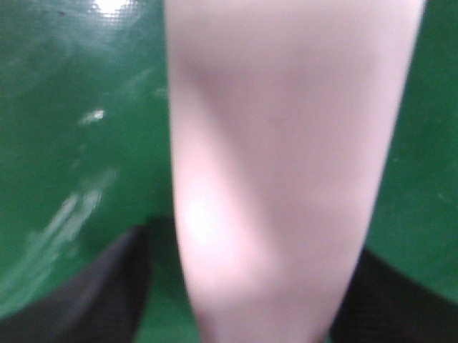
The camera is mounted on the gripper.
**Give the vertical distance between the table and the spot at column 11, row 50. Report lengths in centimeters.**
0.0 cm

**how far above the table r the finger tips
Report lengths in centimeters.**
2.1 cm

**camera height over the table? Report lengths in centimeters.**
11.6 cm

